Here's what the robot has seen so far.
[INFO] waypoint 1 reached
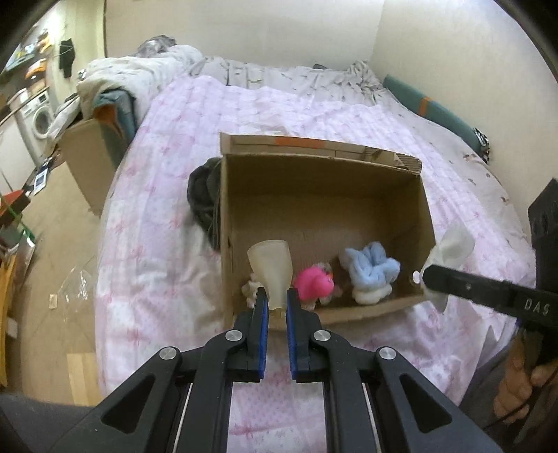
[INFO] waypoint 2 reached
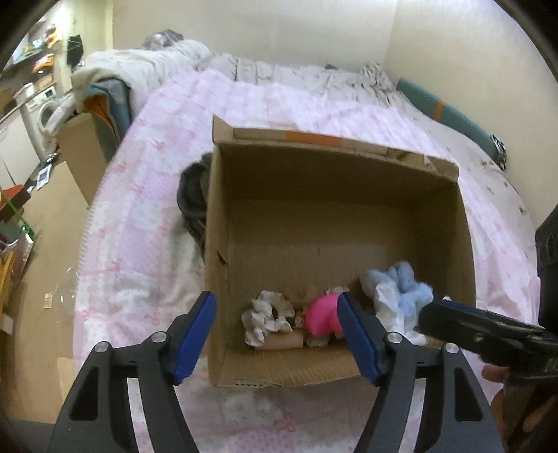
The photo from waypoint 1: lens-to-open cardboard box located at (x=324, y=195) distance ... 34 centimetres
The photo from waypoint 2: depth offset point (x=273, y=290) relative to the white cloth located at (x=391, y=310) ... 6 centimetres
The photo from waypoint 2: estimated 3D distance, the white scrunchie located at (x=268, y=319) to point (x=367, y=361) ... 15 centimetres
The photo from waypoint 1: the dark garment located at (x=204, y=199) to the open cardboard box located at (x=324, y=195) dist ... 19 centimetres
